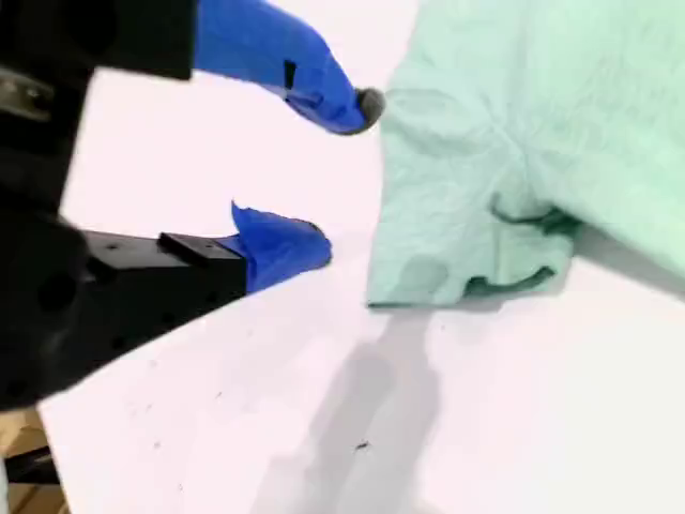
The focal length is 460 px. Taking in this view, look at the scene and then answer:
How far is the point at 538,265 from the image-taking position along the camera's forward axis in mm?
160

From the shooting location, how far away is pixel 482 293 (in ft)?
0.561

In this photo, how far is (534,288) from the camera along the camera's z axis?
15.9cm
